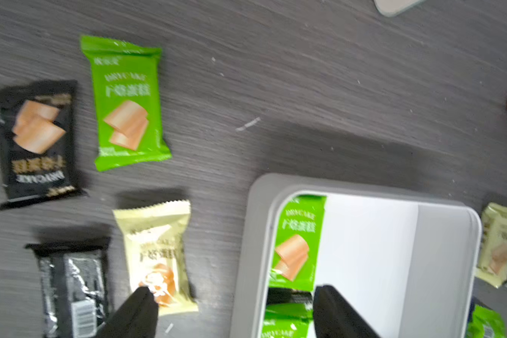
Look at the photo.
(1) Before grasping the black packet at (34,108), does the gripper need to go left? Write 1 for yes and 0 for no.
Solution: 1
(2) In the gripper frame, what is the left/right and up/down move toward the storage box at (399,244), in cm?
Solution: You'd move 17.5 centimetres right and 9.9 centimetres down.
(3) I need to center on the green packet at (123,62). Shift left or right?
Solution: Left, that's it.
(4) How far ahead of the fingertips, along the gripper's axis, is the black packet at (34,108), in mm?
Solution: Around 101 millimetres forward.
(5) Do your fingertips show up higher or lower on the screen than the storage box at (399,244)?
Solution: The fingertips are lower in the photo.
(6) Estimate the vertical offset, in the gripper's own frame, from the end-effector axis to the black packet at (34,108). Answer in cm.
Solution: It's 4.1 centimetres up.
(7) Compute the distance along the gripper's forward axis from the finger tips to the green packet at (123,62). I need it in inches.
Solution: Something like 4.9 inches.
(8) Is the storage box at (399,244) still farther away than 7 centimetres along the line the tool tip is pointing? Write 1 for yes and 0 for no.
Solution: 1
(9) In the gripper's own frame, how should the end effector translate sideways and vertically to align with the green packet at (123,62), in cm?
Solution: Shift 7.1 centimetres left and 6.5 centimetres up.
